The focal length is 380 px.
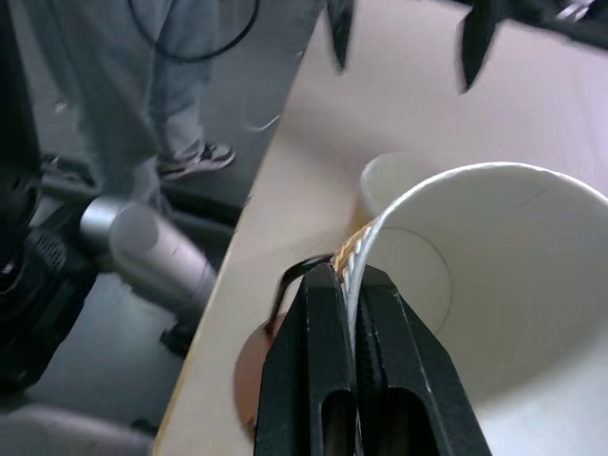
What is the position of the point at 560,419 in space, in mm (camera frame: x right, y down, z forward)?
(73, 53, 103)

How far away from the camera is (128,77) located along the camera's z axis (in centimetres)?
67.4

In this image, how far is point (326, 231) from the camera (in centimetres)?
34.7

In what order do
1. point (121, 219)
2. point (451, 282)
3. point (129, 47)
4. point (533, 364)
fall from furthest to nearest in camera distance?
1. point (129, 47)
2. point (121, 219)
3. point (451, 282)
4. point (533, 364)

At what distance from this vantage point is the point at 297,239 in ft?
1.108

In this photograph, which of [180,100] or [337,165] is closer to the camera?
[337,165]

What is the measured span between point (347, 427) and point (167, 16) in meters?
0.775

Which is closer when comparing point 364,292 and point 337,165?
point 364,292

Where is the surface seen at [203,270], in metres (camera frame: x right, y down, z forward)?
(-0.127, 0.056, 0.506)

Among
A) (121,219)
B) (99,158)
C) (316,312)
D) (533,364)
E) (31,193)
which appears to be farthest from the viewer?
(99,158)

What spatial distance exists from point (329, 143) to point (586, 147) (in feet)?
1.164

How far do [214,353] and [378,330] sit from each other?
0.240 metres

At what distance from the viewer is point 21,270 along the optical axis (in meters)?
0.322

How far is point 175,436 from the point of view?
25.1cm

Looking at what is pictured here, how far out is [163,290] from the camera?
464 millimetres

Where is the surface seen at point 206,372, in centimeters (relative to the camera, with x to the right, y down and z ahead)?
(-6.7, 10.5, 27.2)

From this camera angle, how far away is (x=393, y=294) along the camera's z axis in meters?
0.073

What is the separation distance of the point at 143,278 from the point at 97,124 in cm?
45.3

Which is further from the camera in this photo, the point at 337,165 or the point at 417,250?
the point at 337,165

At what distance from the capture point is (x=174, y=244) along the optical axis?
0.465 m

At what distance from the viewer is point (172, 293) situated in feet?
1.543

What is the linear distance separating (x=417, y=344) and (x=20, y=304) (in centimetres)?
37.3

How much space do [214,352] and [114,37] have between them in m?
0.555
